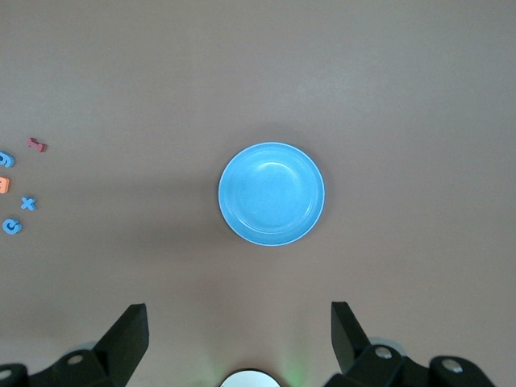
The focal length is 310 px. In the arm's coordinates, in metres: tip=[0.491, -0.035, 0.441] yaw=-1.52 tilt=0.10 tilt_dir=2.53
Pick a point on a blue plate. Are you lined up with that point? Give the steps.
Blue plate: at (271, 187)
Spot straight below the gripper: (265, 181)
Error right in the picture ≈ 0.010 m
Error up in the picture ≈ -0.013 m
Picture right, in the arm's axes = (cos(yaw), sin(yaw)) = (cos(-1.52), sin(-1.52)) = (0.051, -0.999)
Picture up, in the arm's axes = (-sin(yaw), cos(yaw)) = (0.999, 0.051)
Move = error right × picture right + error up × picture up = 0.010 × (0.051, -0.999) + (-0.013) × (0.999, 0.051) = (-0.012, -0.011) m
Goal = tip + move = (0.491, -0.035) + (-0.012, -0.011) = (0.479, -0.046) m
Length of the move = √((-0.012)² + (-0.011)²) = 0.016 m
Lined up (within 0.02 m)? 0.016 < 0.02, so yes
